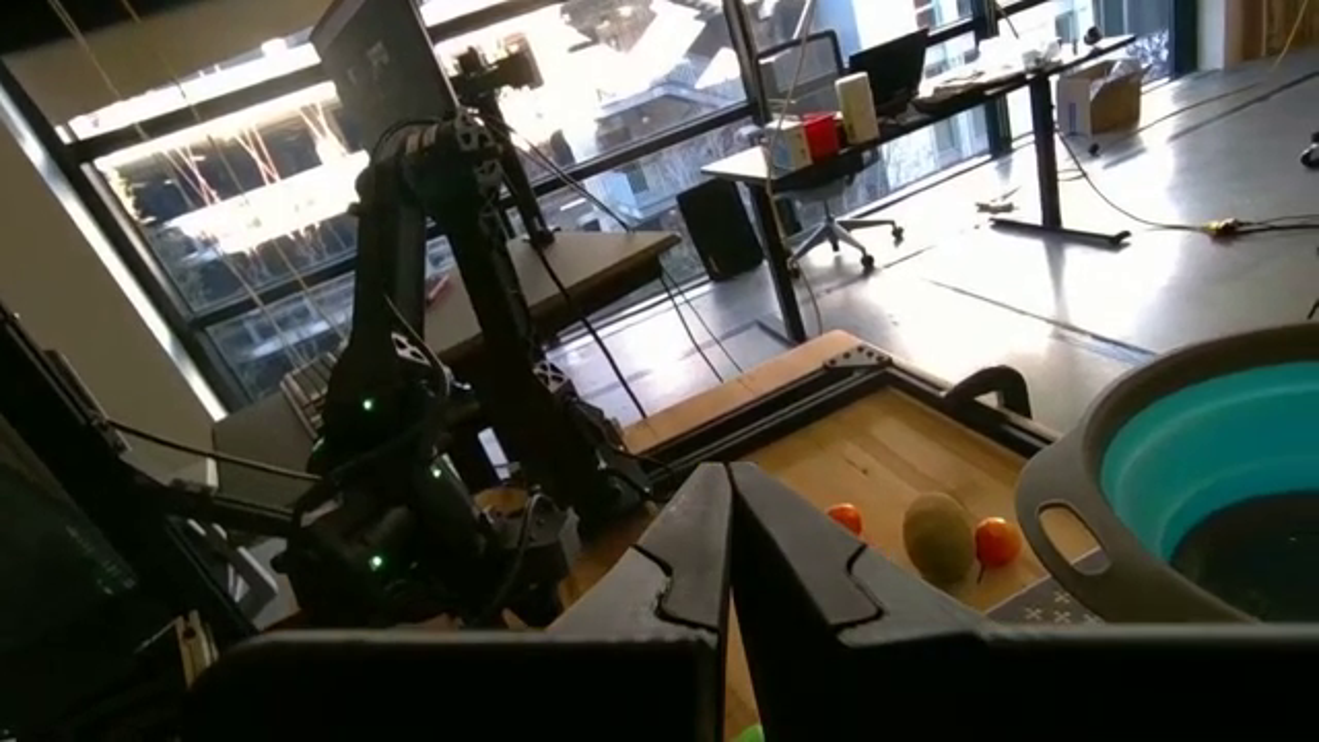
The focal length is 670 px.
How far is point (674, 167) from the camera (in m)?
3.834
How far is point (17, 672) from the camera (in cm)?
137.6
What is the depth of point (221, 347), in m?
3.415
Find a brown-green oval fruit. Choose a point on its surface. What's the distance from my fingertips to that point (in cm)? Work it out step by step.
Where the fingertips would meet: pixel (737, 484), depth ≈ 10.9 cm
Brown-green oval fruit: pixel (936, 524), depth ≈ 49.8 cm
Forward = object depth - fingertip depth = 49.8 - 10.9 = 38.9 cm
Right of the fingertips ≈ 18.7 cm
Down from the fingertips ≈ 9.7 cm
Distance = √(forward² + right² + down²) = √(38.9² + 18.7² + 9.7²) = 44.2 cm
